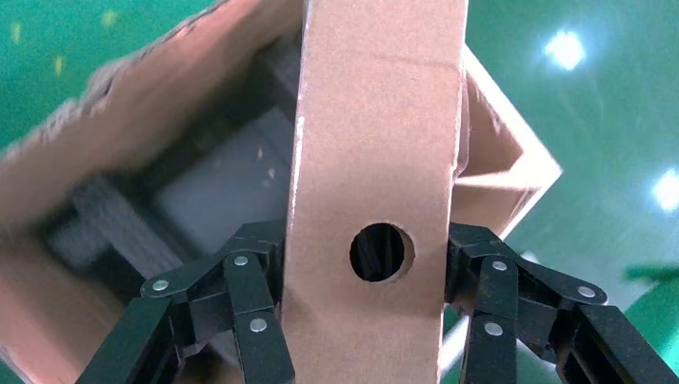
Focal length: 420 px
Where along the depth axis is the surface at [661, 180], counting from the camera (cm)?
~70.4 centimetres
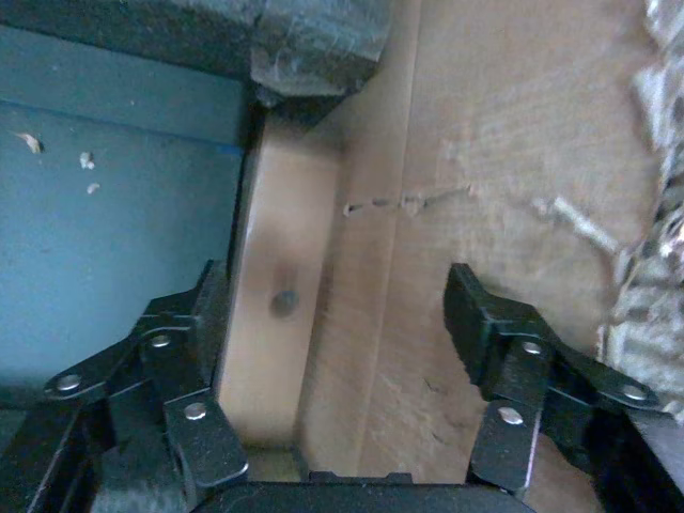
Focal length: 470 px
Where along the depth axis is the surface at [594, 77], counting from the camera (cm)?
~12.9 centimetres
